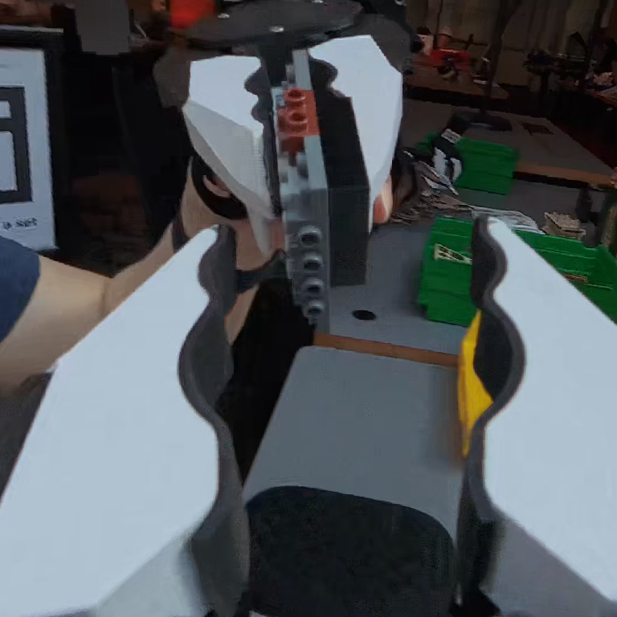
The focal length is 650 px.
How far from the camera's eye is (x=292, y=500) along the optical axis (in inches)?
22.49

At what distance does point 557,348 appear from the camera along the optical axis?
93mm

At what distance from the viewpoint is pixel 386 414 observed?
73.6cm

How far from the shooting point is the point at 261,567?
505 mm

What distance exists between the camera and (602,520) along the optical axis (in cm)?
6.9

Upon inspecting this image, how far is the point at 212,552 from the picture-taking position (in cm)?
7.3

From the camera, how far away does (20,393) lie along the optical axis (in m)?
0.092

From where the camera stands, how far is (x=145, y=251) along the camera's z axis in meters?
2.909

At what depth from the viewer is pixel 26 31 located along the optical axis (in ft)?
2.588
